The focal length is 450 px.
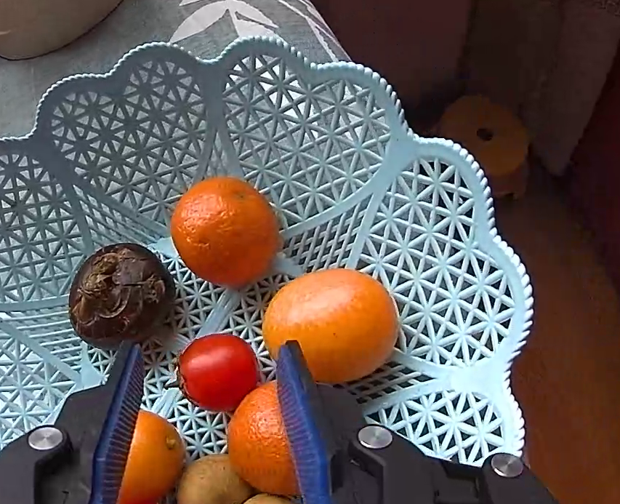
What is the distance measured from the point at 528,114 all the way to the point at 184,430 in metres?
0.90

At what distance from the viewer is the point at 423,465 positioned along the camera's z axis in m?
0.07

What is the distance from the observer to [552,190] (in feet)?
3.06

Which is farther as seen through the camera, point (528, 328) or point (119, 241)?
point (119, 241)

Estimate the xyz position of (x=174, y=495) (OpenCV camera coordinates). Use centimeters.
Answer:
(-4.2, 8.4, 13.2)

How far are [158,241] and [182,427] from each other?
79mm

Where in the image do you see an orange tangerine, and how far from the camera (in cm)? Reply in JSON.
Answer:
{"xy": [259, 443], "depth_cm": 12.6}

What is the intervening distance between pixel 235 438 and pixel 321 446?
0.06 meters

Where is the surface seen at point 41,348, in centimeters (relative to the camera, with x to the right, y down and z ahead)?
(-11.2, 4.2, 16.2)

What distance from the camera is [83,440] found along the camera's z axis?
74 mm

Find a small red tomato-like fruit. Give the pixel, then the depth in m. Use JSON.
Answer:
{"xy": [219, 372], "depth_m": 0.141}

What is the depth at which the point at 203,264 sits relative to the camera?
0.15m

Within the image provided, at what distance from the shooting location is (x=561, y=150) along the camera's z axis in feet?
2.68

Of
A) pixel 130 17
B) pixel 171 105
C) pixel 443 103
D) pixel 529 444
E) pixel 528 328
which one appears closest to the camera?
pixel 528 328

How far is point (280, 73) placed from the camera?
0.15m

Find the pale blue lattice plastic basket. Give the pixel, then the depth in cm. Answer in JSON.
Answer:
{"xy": [37, 232], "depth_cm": 16.4}

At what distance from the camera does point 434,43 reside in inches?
31.27

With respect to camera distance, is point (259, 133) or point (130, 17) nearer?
point (259, 133)

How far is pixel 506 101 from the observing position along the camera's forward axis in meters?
0.84

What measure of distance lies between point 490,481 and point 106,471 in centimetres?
7.2
